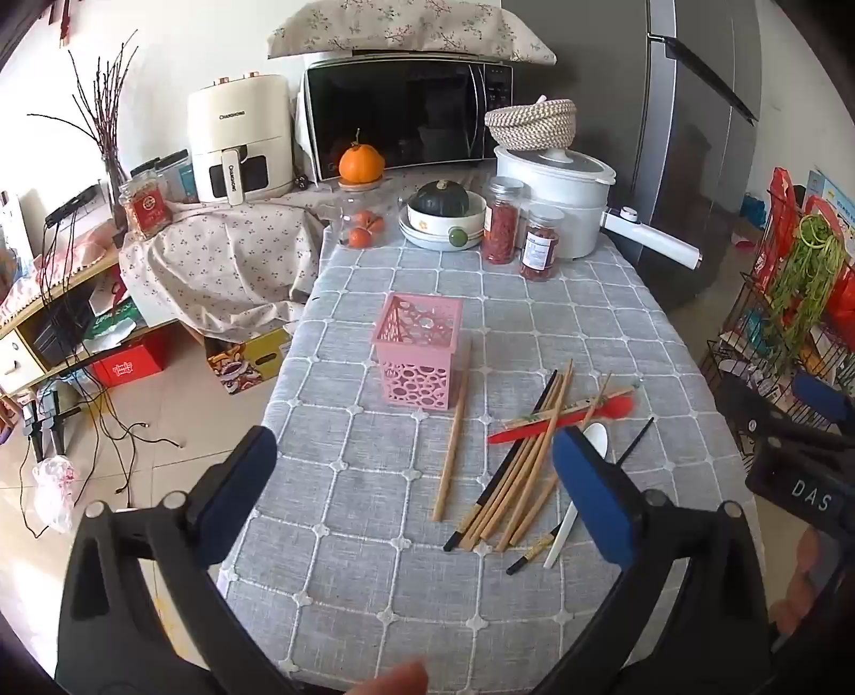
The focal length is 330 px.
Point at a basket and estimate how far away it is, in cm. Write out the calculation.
Position in the image: (417, 331)
Opposite edges: (405, 404), (421, 295)
Apparent size = sqrt((421 - 405)**2 + (404 - 295)**2) = 110 px
True size ~ 11.5 cm
Distance from the camera = focal length * true size / apparent size = 330 * 11.5 / 110 = 34.5 cm
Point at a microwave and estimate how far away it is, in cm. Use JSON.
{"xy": [420, 107], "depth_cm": 55.0}
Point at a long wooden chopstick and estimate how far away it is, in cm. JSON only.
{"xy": [464, 377], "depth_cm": 37.4}
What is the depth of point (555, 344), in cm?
41.3
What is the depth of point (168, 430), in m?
0.655
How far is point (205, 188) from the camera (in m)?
0.554
